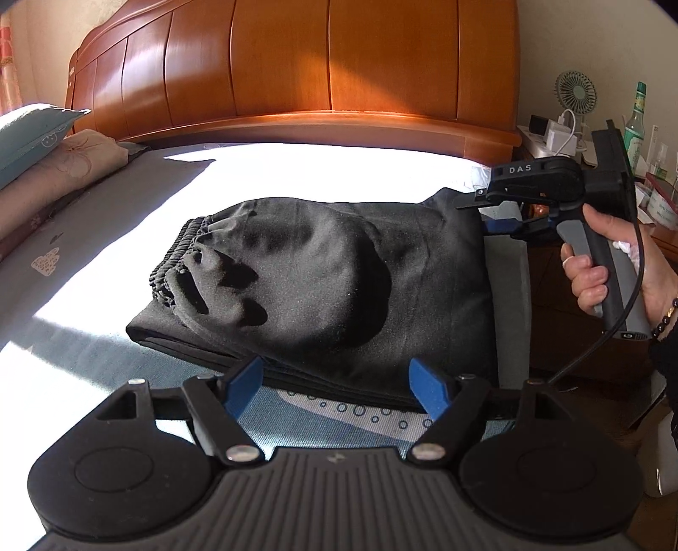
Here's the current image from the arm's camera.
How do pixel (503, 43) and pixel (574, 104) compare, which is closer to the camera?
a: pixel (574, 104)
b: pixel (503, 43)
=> b
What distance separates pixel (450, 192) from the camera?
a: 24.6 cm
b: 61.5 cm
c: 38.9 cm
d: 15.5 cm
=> c
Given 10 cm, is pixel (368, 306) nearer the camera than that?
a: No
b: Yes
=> a
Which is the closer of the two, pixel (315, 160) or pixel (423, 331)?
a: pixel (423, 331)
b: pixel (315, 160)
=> a
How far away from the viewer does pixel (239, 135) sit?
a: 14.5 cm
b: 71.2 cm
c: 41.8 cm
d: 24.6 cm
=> b
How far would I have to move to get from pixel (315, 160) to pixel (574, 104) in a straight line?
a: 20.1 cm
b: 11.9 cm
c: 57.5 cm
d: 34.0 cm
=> c
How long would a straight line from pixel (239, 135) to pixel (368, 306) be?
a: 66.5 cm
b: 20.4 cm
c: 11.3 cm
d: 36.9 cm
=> a
